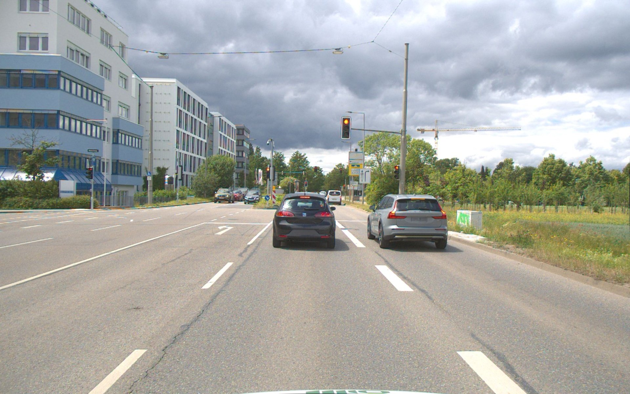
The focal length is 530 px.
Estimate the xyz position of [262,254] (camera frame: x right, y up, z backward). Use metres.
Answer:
(-1.41, -1.42, -12.90)

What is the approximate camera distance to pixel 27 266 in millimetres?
10517

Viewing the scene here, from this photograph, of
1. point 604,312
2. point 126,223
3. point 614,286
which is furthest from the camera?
point 126,223

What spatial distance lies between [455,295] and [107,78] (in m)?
65.4

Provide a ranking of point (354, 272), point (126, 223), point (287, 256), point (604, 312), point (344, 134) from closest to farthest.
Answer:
point (604, 312)
point (354, 272)
point (287, 256)
point (126, 223)
point (344, 134)

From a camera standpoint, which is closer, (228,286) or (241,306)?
(241,306)

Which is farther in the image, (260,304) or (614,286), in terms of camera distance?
(614,286)

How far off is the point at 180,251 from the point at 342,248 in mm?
4342

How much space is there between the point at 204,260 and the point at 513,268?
21.6 feet

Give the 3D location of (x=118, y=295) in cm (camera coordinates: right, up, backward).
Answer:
(-294, -142, -773)

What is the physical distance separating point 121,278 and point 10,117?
168ft

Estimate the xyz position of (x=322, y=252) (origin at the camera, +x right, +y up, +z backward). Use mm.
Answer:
(65, -1429, -13508)

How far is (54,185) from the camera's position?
42984 millimetres

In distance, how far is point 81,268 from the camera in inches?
401

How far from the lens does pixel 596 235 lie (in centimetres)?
2401

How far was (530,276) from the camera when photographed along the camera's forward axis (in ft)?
32.9

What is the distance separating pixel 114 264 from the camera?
10.9 metres

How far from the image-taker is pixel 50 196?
42408 mm

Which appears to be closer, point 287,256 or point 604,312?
point 604,312

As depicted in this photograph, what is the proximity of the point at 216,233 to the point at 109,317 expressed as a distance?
1192cm

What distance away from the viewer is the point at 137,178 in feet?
240

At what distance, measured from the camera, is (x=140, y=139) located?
74308 mm

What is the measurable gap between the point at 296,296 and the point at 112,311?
2575mm
